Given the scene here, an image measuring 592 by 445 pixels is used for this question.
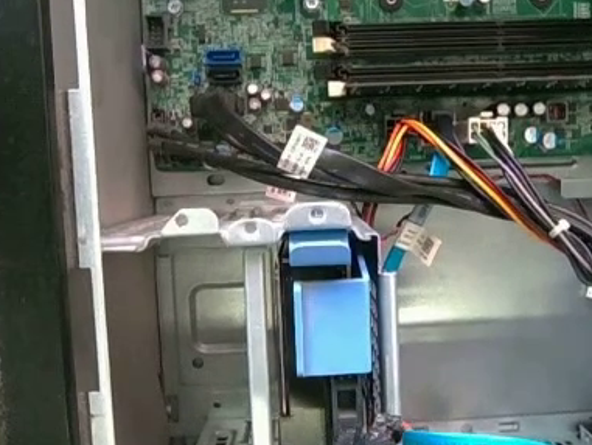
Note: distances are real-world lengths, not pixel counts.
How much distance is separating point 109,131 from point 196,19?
0.089m

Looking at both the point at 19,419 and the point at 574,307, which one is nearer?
the point at 19,419

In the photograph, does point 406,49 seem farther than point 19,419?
Yes

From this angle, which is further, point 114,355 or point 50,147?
point 114,355

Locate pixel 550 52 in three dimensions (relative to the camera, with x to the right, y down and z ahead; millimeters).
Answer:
(125, -84, 293)

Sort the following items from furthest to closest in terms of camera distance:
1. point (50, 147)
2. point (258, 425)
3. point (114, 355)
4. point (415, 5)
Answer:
point (415, 5), point (114, 355), point (258, 425), point (50, 147)

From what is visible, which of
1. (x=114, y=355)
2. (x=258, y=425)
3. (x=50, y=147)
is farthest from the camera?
(x=114, y=355)

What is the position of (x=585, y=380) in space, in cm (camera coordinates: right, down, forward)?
(15.9, 8.7, 33.0)

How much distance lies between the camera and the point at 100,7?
234 millimetres

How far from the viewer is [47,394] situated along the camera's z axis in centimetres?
15.3

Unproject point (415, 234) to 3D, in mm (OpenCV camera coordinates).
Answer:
(53, 5, 270)

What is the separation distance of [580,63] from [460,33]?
6.0cm

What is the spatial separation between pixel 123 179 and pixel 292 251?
0.389 feet

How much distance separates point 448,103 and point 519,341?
0.445ft

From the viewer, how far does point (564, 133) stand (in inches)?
11.82

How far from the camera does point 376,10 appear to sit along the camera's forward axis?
0.297 metres

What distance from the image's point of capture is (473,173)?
25.4 centimetres

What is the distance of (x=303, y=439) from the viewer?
0.177 meters

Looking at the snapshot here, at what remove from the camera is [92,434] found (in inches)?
6.31

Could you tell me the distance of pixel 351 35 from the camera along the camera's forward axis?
28.9 cm

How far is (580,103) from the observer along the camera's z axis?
30.0 cm

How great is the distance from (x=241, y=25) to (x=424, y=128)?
0.104 m

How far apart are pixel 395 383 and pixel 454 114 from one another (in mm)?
159
